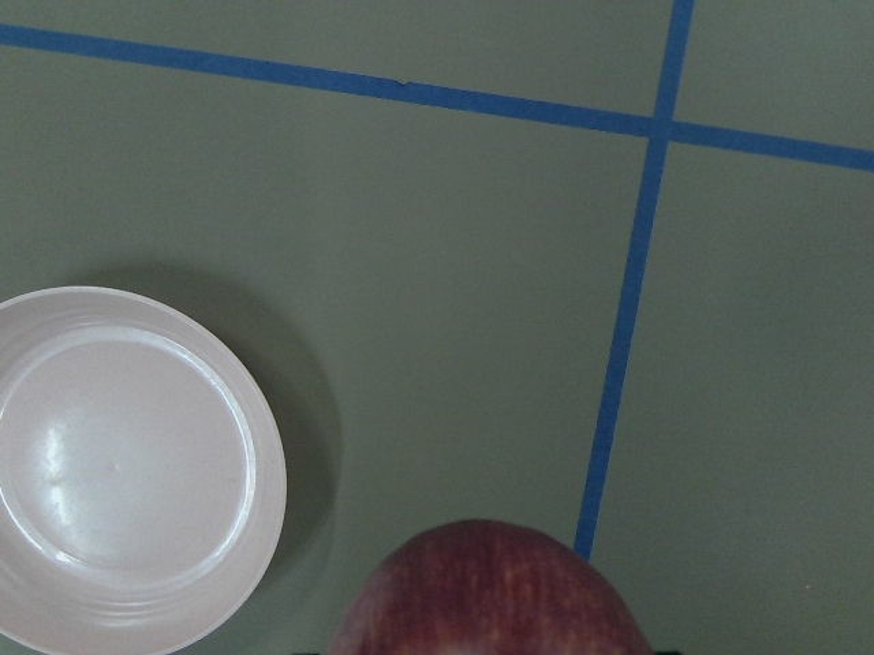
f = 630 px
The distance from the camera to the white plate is 35.0 cm.
